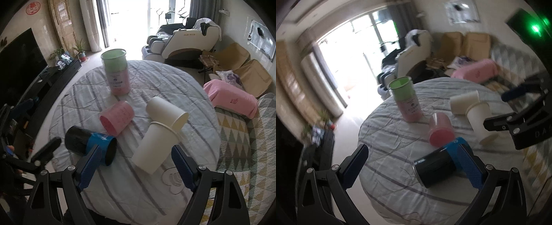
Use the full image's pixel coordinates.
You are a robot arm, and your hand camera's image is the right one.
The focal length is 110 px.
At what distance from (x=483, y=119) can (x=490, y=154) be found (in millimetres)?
85

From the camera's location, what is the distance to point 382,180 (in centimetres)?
21.9

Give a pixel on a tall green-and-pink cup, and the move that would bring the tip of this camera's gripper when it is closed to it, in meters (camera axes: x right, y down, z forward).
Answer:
[405,100], offset (-0.017, -0.071, 0.153)

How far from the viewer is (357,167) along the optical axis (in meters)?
0.081

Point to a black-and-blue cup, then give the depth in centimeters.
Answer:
[441, 166], 16.1 centimeters

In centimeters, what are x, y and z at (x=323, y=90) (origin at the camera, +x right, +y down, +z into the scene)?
(-198.5, -52.0, 173.3)

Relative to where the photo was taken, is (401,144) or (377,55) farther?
(377,55)

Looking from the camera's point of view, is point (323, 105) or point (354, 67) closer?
point (323, 105)

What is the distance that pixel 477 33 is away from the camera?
3.043ft

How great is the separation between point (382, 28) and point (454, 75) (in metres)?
2.409

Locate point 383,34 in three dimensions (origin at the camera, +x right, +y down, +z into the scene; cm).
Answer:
(-70.9, -202.4, 209.4)

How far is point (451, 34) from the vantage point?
4.603ft

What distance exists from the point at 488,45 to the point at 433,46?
1.610m

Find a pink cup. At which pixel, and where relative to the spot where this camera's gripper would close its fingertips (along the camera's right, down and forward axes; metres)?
(440, 131), offset (0.063, 0.003, 0.091)

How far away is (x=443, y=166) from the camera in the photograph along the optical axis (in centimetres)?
16.1

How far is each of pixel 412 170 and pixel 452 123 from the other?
16.6 cm

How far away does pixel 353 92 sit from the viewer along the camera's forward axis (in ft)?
9.621

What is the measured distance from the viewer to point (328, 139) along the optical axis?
1359 millimetres

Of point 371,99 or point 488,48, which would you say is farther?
point 371,99

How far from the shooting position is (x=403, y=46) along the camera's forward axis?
1.980m
